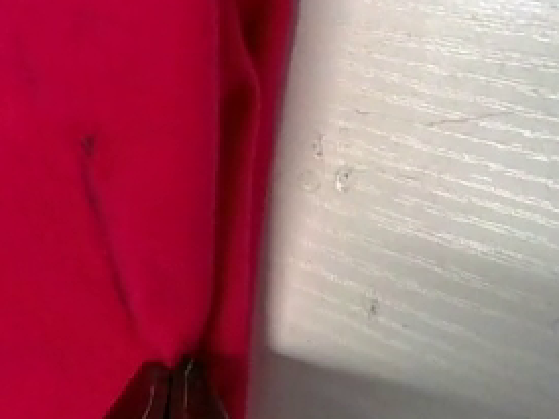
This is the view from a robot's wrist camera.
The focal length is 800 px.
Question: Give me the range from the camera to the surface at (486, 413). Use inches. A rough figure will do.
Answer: 5 in.

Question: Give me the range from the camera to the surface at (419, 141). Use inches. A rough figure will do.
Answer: 5 in.

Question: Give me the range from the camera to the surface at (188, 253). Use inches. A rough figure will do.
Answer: 6 in.

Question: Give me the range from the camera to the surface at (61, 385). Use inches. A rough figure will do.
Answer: 7 in.

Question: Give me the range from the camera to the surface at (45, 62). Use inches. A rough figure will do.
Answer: 6 in.

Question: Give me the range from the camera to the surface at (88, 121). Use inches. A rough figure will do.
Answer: 6 in.

